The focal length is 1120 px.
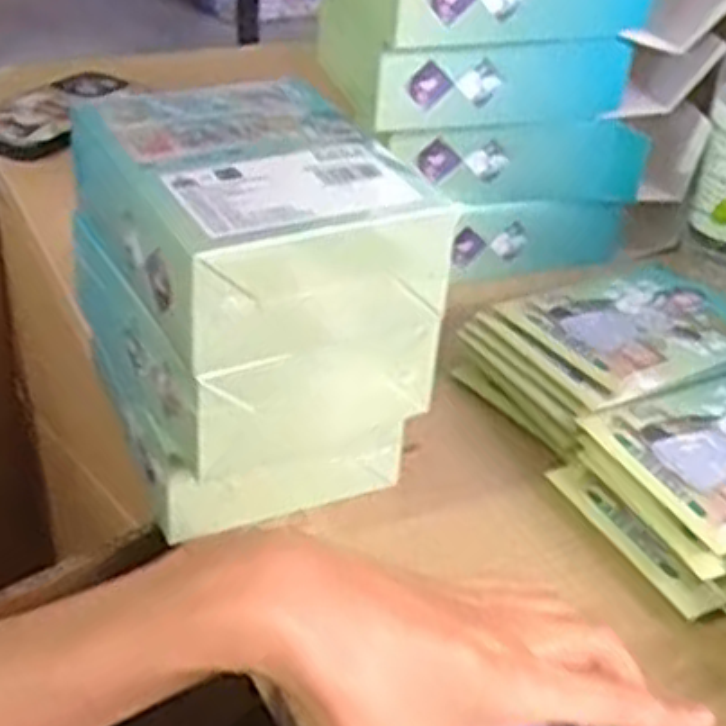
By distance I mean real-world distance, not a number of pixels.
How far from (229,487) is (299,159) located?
14.6 centimetres

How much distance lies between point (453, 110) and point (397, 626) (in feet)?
1.249

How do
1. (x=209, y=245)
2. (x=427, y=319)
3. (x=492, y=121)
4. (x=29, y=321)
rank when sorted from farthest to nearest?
(x=29, y=321), (x=492, y=121), (x=427, y=319), (x=209, y=245)

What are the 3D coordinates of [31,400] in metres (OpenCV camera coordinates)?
(-0.271, 0.030, 0.949)

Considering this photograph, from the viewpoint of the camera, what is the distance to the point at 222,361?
0.448 m

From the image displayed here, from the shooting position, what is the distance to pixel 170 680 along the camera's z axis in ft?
1.161

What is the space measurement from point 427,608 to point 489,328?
0.940ft

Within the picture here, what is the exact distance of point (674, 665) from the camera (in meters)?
0.483

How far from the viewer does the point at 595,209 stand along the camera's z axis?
72.1cm

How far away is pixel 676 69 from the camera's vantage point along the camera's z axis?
692 millimetres

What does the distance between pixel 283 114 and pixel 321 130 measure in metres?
0.022

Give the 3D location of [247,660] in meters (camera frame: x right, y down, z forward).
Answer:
(-0.035, 0.090, 0.349)

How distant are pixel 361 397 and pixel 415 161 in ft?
0.762

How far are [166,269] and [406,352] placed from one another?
0.113 metres

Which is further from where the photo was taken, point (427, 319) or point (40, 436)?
point (40, 436)

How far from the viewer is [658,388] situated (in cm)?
58.9

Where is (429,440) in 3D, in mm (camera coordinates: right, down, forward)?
(36, 41, 598)

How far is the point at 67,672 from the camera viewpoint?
353 millimetres

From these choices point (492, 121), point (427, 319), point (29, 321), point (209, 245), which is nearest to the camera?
point (209, 245)

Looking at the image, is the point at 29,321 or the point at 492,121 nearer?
the point at 492,121

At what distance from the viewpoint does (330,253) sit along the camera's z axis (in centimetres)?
44.1

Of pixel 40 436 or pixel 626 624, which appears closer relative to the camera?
pixel 626 624

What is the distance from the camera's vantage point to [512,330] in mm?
623
